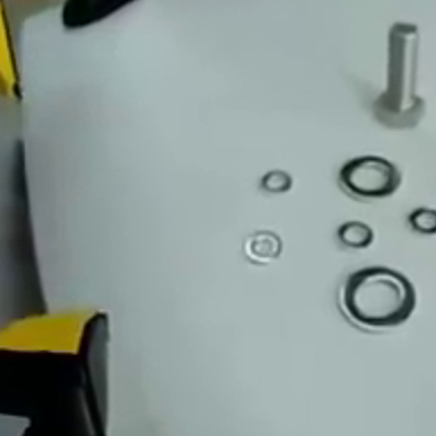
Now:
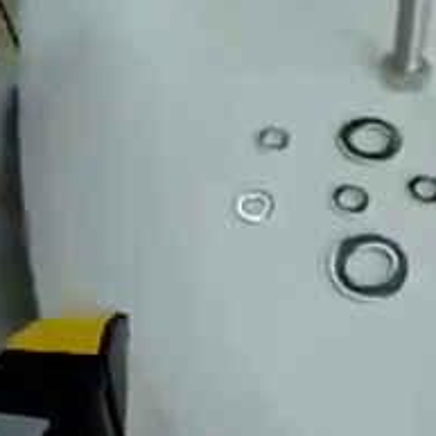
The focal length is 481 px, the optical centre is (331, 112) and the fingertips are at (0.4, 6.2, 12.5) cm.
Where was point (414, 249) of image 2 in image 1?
[419, 279]
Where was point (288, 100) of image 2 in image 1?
[288, 143]
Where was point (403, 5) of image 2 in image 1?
[393, 46]
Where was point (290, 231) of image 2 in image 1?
[298, 269]
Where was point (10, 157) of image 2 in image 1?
[20, 209]
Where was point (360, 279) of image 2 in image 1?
[369, 310]
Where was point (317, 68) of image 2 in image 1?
[314, 111]
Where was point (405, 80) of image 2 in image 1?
[400, 117]
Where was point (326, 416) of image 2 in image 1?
out of view
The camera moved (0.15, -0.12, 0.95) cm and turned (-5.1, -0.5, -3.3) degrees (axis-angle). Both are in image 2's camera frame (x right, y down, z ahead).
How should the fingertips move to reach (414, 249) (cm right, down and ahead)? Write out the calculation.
Same point in image 1: (419, 279)
Lens distortion: too large to triangulate
Depth by eye ≈ 21.6 cm
Right of the camera ≈ 3.9 cm
Down from the camera ≈ 6.4 cm
From the fingertips = (right, down, depth) - fingertips = (3.9, 6.4, 21.6) - (0.4, 6.2, 12.5) = (3.5, 0.2, 9.1) cm
Between the fingers? no
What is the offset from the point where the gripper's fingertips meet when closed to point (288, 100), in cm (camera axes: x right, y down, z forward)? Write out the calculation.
Same point in image 1: (288, 143)
Lens distortion: small
Without the rotation = (288, 143) rotated by (5.1, 0.5, 3.3) degrees = (292, 98)
Disparity in x = 292 - 288 = 4 px, too small to triangulate
Depth by eye ≈ 29.4 cm
Right of the camera = (x - centre x) * depth / focal length = (288 - 331) * 29.4 / 481 = -2.6 cm
Down from the camera = (y - centre y) * depth / focal length = (100 - 112) * 29.4 / 481 = -0.7 cm
From the fingertips = (right, down, depth) - fingertips = (-2.6, -0.7, 29.4) - (0.4, 6.2, 12.5) = (-3.0, -6.9, 16.9) cm
Between the fingers? no
